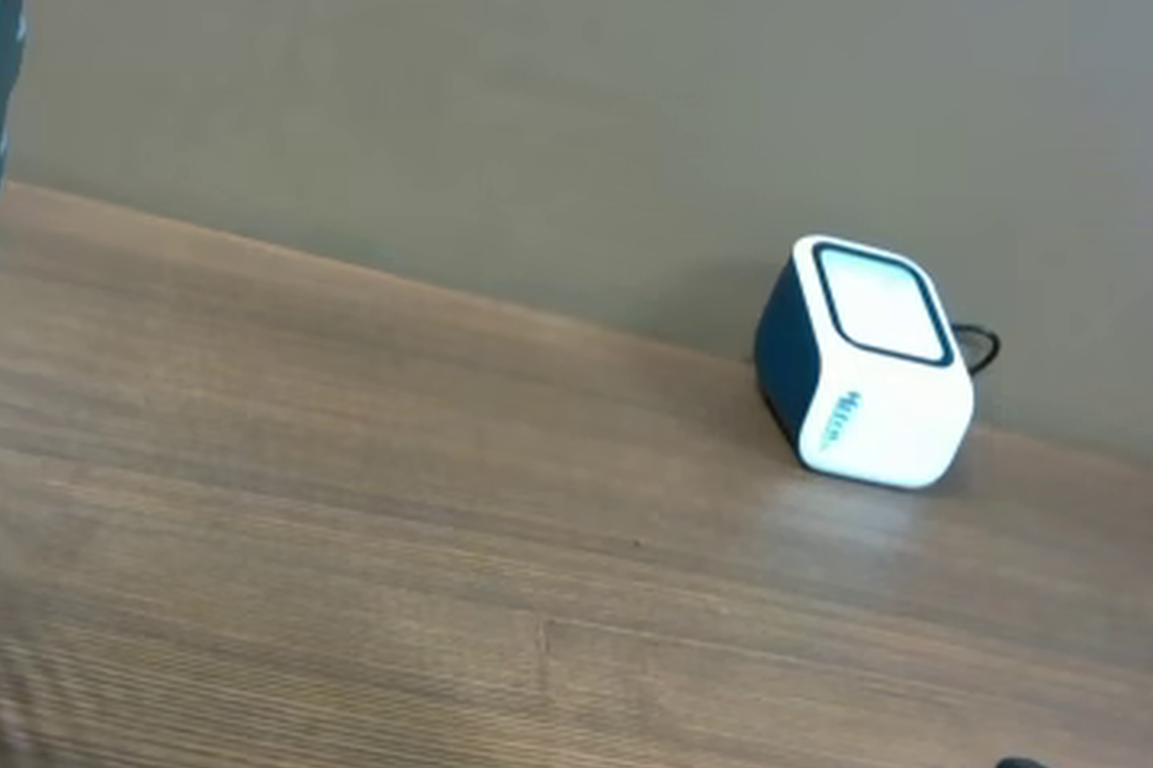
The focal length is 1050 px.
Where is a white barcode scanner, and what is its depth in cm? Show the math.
Position in the image: (855, 351)
Opposite edges: (759, 337), (971, 390)
Size in the image = sqrt((971 - 759)^2 + (390 - 337)^2) = 219 px
Real size ≈ 11.4 cm
Depth = focal length * real size / size in the image = 1050 * 11.4 / 219 = 54.7 cm
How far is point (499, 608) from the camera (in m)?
0.385
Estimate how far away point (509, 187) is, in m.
0.604
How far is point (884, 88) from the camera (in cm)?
57.5
